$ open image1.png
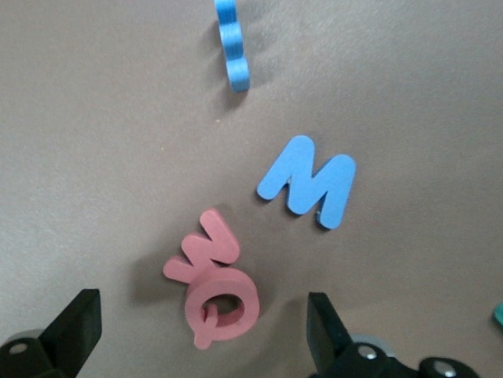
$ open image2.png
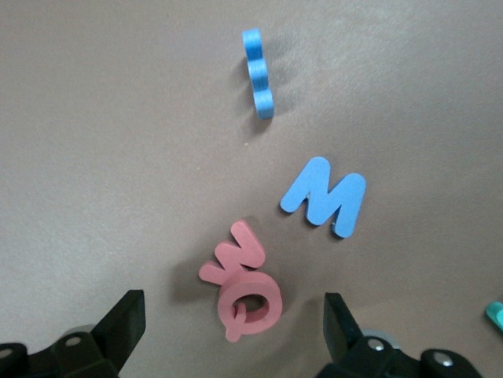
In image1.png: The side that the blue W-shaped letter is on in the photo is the right.
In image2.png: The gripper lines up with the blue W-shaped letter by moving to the right.
